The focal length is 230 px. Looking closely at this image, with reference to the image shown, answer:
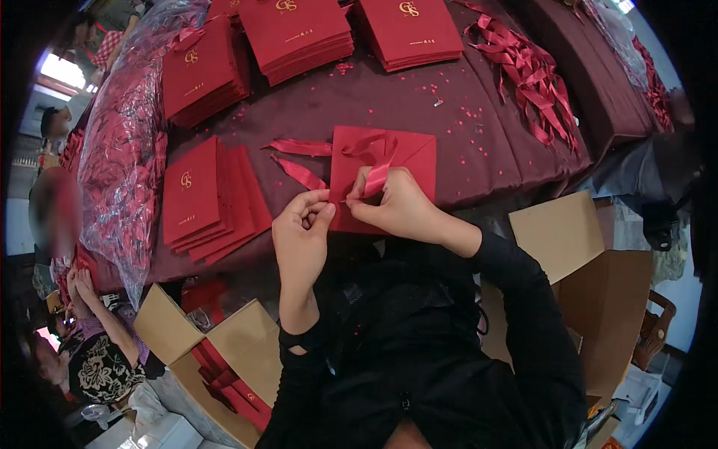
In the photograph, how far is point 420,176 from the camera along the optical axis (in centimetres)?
28.8

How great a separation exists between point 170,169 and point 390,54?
412mm

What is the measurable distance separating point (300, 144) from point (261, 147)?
0.064m

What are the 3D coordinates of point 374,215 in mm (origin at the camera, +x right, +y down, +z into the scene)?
(17, -11, 246)

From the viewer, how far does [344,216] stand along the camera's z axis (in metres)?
0.288

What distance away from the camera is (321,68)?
11.83 inches

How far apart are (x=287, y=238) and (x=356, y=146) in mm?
141

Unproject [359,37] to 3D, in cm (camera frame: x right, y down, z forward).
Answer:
(0.1, -32.3, 29.7)

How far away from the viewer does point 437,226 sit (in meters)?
0.244

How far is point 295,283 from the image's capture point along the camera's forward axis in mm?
243

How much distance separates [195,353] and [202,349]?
43 mm

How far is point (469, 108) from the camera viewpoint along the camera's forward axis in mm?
288

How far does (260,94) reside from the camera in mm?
307

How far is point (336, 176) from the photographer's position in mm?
277

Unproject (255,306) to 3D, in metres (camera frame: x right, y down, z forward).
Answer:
(-0.251, 0.197, 0.493)

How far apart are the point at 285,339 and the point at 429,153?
0.336 meters

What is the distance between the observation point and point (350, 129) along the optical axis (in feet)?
0.910

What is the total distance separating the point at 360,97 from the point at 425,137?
11.1cm
